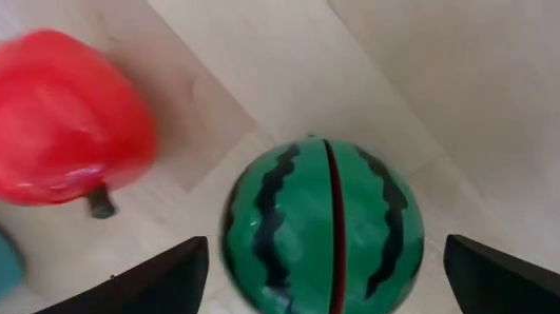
Before approaching the ball, the arm must first move 0.004 m left and 0.017 m up.
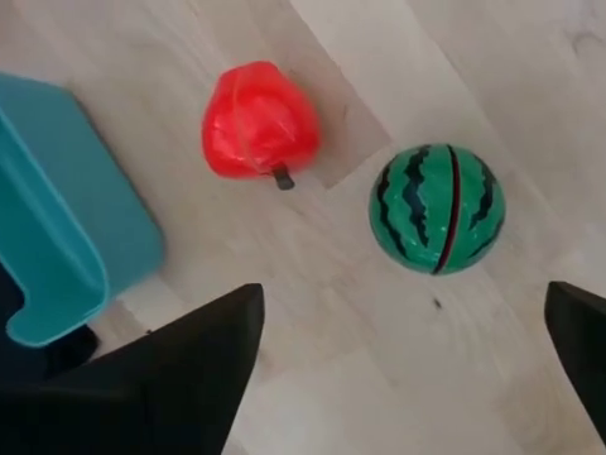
Before approaching the red fruit, the arm must first move 0.058 m left and 0.037 m up.
